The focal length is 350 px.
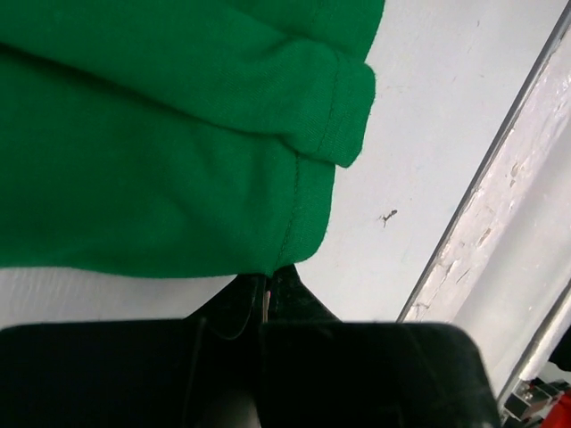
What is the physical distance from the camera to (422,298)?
28.0 centimetres

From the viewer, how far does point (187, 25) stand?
102 mm

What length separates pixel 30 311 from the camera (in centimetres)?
12.0

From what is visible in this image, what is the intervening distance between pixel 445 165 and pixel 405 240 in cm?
5.6

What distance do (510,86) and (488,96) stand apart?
25 millimetres

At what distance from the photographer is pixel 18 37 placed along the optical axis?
86 millimetres

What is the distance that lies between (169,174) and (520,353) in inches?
27.87

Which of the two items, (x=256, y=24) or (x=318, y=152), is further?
(x=318, y=152)

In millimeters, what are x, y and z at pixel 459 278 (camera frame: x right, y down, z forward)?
(149, 52, 302)

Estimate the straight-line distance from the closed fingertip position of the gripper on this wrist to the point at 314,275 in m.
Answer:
0.06

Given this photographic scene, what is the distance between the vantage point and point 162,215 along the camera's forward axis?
122mm

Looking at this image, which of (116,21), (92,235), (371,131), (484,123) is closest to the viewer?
(116,21)

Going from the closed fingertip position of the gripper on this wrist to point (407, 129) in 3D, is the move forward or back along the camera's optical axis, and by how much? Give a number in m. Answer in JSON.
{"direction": "forward", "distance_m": 0.044}

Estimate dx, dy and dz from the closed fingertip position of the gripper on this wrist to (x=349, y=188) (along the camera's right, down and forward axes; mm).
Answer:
(38, -32, 37)

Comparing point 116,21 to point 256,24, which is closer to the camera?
point 116,21

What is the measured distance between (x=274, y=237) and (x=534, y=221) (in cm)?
36.3

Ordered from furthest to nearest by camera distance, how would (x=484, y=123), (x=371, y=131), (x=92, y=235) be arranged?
(x=484, y=123) → (x=371, y=131) → (x=92, y=235)

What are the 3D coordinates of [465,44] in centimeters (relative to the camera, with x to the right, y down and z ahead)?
(9.9, -9.8, 19.3)

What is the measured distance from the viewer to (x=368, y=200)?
19.8cm

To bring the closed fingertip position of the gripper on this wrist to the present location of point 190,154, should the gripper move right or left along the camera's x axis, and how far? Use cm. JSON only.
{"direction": "left", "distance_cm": 2.8}

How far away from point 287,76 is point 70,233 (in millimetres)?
88

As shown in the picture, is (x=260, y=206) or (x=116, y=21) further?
(x=260, y=206)

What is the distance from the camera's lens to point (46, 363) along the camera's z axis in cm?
3.1

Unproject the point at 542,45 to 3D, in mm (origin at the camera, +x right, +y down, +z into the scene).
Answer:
(174, -119, 237)

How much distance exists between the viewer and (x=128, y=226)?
11.8cm

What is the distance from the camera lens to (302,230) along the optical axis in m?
0.14

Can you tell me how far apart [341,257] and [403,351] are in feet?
0.57
